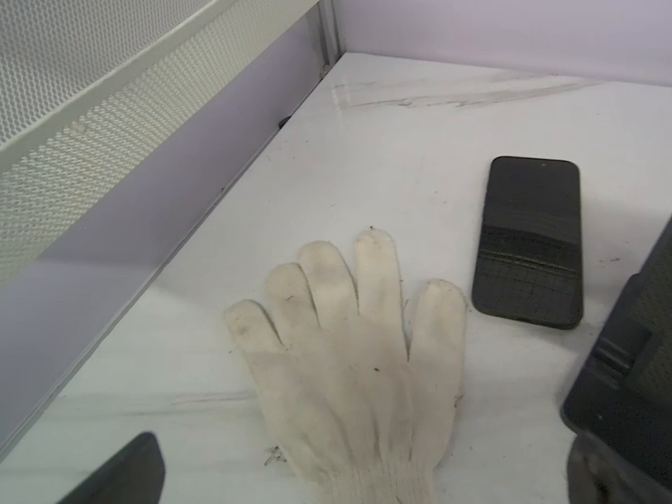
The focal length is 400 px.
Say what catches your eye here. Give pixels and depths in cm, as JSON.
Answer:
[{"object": "white glove", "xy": [350, 402], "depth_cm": 24.9}]

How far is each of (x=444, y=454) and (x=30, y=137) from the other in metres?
0.233

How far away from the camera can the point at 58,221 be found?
180mm

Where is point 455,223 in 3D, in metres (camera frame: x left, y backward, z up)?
(-0.100, -0.322, 0.022)

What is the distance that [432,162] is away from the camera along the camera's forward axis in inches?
14.49

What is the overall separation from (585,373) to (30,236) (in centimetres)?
28.3

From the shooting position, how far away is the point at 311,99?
46.8cm

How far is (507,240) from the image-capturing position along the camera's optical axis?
29.7 cm

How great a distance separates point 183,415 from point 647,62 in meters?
0.530

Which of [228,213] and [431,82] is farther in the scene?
[431,82]

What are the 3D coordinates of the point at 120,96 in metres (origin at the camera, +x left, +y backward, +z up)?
(0.085, -0.166, 0.059)

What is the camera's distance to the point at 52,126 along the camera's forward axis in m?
0.146

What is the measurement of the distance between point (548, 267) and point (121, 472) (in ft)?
0.902

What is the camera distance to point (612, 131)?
34.5cm

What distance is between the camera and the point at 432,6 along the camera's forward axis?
467 mm

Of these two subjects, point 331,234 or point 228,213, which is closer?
point 331,234

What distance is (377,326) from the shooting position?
274mm

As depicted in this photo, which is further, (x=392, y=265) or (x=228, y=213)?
(x=228, y=213)
